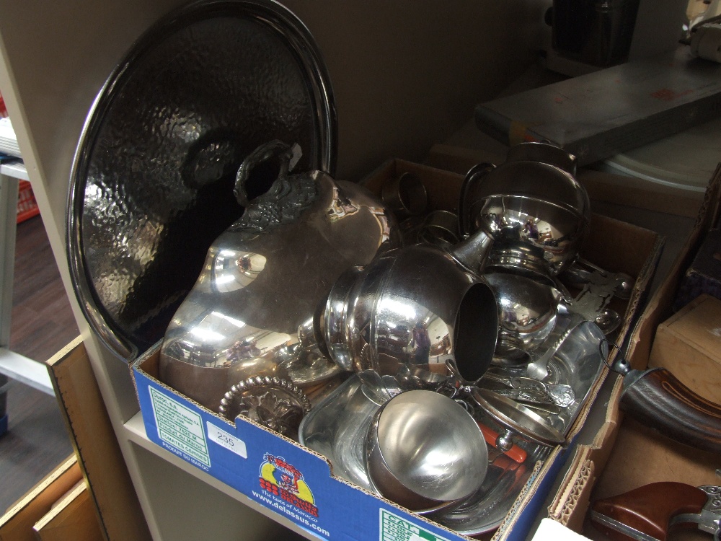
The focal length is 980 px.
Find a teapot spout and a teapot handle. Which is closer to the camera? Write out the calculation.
Teapot spout: at (474, 251), depth ≈ 104.6 cm
Teapot handle: at (464, 192), depth ≈ 122.2 cm
Depths: 104.6 < 122.2
Closer: teapot spout
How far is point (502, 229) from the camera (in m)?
1.104
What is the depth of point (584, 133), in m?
1.386
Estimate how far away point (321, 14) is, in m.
1.220
